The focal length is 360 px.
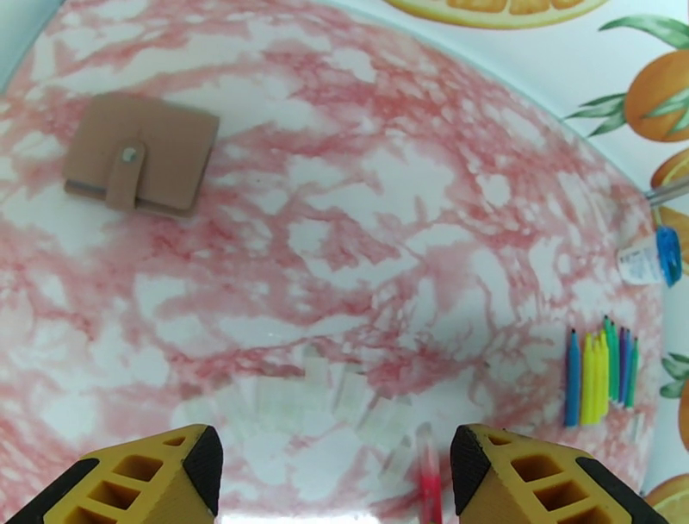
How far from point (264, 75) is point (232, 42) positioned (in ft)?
0.161

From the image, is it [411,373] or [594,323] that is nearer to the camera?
[411,373]

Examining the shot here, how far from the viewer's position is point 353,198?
0.278m

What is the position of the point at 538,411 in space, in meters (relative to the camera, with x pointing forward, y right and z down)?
(0.319, 0.214, 0.153)

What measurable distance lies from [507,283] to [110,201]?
34.1cm

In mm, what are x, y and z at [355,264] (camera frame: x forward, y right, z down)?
(268, 13, -2)

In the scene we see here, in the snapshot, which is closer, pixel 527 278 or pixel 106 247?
pixel 106 247

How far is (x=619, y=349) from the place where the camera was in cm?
40.5

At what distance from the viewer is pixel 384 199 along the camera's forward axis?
289 millimetres

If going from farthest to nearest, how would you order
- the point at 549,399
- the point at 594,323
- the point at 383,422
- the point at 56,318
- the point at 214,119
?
1. the point at 594,323
2. the point at 549,399
3. the point at 383,422
4. the point at 214,119
5. the point at 56,318

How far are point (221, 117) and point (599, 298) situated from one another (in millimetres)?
500

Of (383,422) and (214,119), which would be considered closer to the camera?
(214,119)

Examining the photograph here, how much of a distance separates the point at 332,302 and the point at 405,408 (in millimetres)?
100

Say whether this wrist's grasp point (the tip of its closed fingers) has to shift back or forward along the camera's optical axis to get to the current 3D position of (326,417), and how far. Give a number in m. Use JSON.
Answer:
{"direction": "forward", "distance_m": 0.148}

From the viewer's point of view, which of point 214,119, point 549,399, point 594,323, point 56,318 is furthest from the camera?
point 594,323

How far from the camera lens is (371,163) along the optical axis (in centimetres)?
29.0

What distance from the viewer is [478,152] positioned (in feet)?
1.131

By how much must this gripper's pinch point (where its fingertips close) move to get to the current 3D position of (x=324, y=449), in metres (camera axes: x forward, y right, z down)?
(0.143, -0.012, 0.079)

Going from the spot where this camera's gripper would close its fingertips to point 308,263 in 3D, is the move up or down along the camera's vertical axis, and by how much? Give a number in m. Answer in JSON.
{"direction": "up", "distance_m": 0.051}

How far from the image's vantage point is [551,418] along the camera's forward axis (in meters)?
0.326

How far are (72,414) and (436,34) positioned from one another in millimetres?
517

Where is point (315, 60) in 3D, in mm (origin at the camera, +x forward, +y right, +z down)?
(291, -20, -187)

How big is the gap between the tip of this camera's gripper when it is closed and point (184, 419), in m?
0.159

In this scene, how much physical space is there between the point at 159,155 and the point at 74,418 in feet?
0.609

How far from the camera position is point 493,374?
30.1cm

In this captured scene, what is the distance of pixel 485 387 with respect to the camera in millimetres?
295

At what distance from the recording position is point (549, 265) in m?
0.360
